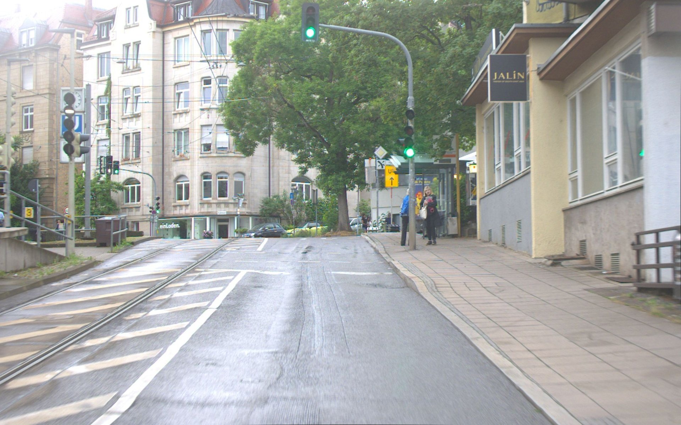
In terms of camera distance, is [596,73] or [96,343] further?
[596,73]

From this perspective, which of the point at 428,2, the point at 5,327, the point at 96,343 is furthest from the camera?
the point at 428,2

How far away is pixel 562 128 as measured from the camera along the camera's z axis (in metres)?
25.5

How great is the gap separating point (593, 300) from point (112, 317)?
248 inches

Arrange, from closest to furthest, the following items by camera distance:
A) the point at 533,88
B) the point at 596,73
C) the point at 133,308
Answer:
the point at 133,308, the point at 596,73, the point at 533,88

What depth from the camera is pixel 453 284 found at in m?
19.5

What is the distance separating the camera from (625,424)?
774cm

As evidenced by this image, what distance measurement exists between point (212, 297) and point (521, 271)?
7365mm

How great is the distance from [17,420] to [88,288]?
1127cm

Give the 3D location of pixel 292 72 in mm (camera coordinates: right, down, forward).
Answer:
(-2819, -8267, 74557)

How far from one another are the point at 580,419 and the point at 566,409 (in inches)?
15.5

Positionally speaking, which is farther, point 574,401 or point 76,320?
point 76,320

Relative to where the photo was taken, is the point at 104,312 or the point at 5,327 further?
the point at 104,312

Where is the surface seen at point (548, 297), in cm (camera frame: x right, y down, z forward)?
(296, 125, 1704)

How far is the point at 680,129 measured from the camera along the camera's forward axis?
18166mm

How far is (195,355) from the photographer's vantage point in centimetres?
1087

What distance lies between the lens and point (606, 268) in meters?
22.1

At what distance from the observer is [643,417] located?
7.91 metres

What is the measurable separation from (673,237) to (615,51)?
4863mm

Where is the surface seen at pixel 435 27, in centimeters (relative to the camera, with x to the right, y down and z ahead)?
(341, -629, 4245)

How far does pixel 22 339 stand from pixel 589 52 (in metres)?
13.7

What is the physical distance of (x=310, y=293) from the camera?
1839 cm

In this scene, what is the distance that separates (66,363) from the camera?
33.3ft
